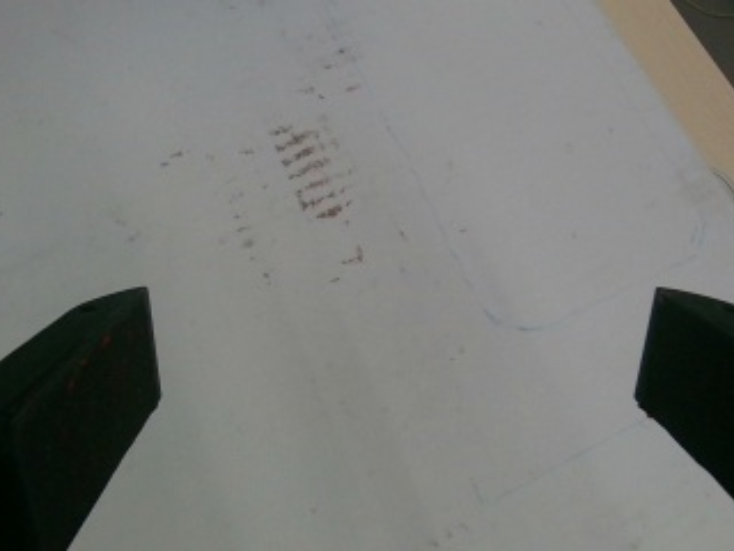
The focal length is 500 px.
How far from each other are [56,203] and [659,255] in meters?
0.385

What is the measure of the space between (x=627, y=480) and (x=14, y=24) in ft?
1.585

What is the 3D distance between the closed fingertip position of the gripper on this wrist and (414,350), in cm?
18.7

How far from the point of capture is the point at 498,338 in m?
0.304

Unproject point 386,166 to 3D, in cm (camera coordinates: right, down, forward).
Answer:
(1.3, -7.2, 32.9)

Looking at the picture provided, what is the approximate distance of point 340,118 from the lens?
335mm

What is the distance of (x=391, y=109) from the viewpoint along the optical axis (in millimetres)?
343

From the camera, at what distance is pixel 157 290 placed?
0.286 metres

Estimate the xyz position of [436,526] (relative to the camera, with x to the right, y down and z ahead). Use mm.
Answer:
(37, 134, 267)

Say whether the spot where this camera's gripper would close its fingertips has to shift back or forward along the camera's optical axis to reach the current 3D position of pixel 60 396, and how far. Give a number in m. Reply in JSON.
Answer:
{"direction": "back", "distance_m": 0.050}

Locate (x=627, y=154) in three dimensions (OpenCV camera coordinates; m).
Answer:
(0.183, -0.085, 0.357)

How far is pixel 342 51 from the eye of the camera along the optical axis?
35.2 centimetres

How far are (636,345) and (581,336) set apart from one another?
1.41 inches

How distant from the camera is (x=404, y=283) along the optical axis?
0.306 m

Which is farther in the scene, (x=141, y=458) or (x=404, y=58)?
(x=404, y=58)

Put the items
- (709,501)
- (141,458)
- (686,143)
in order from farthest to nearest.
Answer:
(686,143), (709,501), (141,458)

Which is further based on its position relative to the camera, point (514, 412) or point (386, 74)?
point (386, 74)

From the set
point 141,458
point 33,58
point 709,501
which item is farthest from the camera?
point 33,58

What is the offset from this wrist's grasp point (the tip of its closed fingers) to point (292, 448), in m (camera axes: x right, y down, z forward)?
(-0.045, 0.088, 0.157)

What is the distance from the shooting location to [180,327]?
281 mm

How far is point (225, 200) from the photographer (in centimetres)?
30.8

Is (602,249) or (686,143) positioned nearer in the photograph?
(602,249)

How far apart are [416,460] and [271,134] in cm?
22.0

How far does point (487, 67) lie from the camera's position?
0.364 metres

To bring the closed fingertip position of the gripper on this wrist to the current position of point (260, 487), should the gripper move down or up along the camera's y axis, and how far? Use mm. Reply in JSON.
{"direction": "down", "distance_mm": 106}

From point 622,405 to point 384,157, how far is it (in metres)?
0.212

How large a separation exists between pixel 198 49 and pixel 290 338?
0.211 metres
